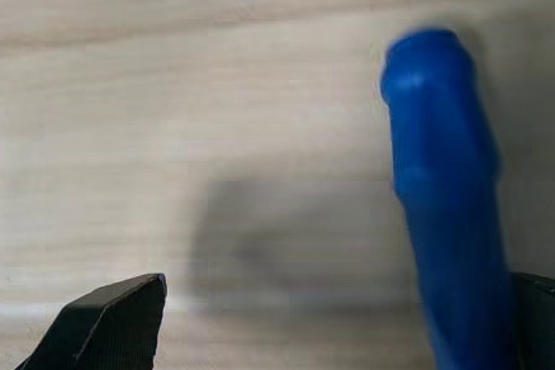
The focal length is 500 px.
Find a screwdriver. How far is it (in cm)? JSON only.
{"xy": [445, 152], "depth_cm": 9.5}
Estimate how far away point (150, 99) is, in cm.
12.6
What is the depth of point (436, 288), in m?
0.091
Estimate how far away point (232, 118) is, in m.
0.121
